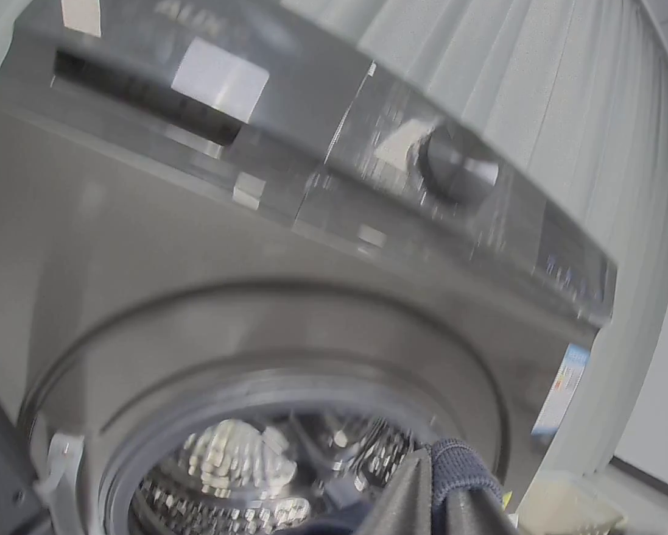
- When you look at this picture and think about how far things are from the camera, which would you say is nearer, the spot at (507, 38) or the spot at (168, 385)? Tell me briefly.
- It looks like the spot at (168, 385) is nearer.
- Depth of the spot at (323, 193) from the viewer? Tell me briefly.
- Close to 7.2 inches.
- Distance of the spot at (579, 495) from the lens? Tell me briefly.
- Somewhere near 22.3 inches.
